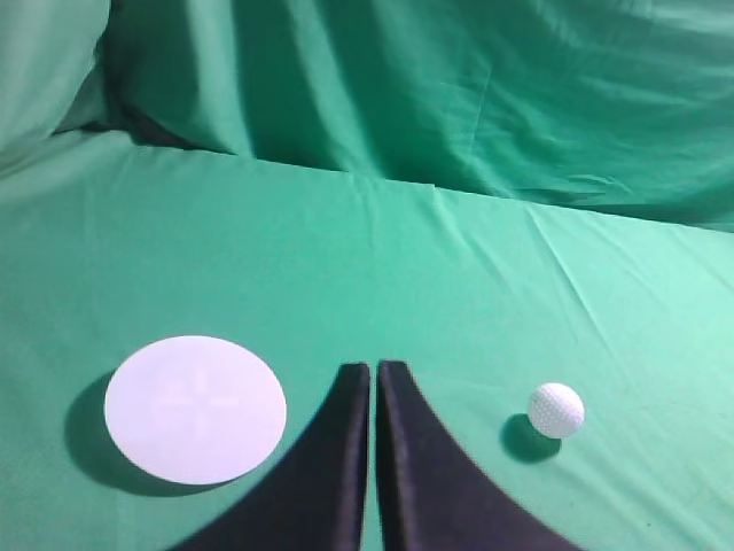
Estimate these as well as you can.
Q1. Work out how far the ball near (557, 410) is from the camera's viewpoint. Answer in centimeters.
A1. approximately 40.6 centimeters

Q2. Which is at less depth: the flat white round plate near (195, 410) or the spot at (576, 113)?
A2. the flat white round plate near (195, 410)

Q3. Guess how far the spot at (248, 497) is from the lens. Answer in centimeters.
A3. approximately 7.1 centimeters

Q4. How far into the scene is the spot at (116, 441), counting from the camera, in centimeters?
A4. approximately 34.2 centimeters

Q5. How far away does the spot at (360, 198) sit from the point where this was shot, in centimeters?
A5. approximately 69.7 centimeters

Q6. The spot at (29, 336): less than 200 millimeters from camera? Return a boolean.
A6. false

